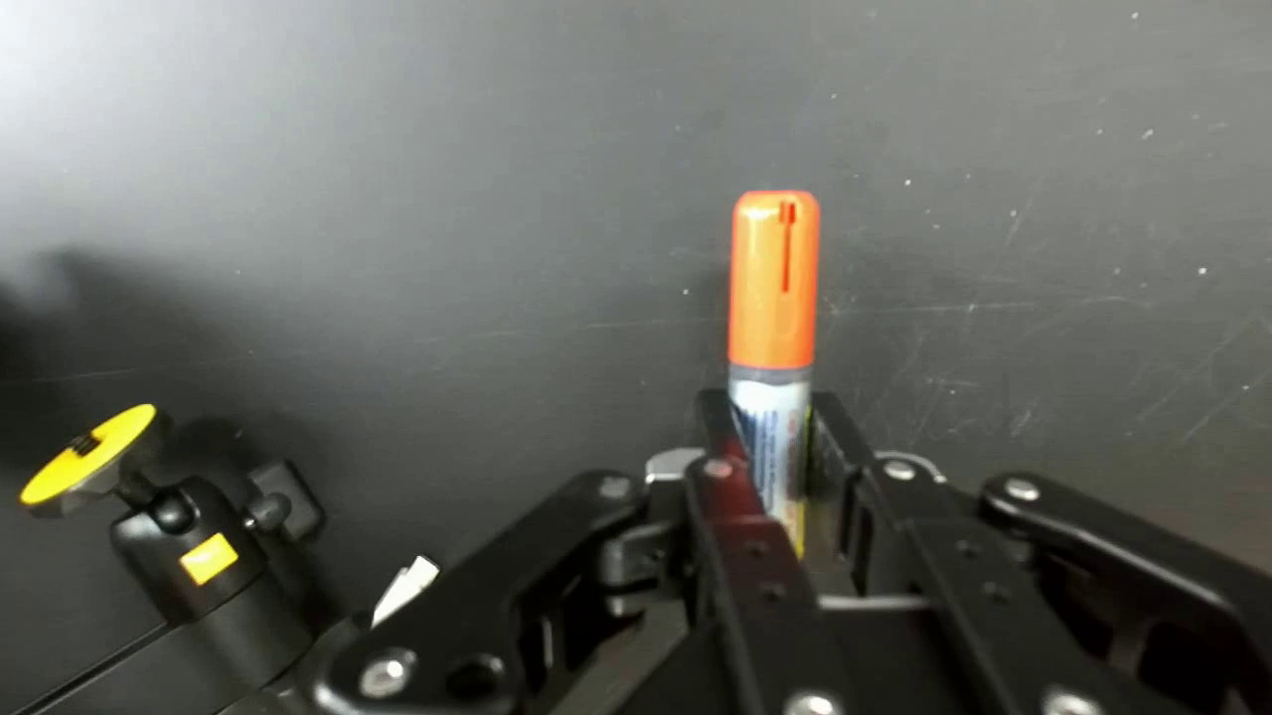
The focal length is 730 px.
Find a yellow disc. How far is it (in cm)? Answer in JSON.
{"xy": [73, 465], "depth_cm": 17.8}
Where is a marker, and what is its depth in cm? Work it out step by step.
Location: (775, 214)
Opposite edges: (729, 370), (810, 373)
Size in pixels = sqrt((810 - 729)^2 + (373 - 370)^2) = 81 px
Physical size: about 1.7 cm
Distance from the camera = focal length * physical size / size in pixels = 730 * 1.7 / 81 = 15.3 cm
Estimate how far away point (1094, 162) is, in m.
0.19
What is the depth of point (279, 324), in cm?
21.1
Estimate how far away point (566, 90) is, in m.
0.19
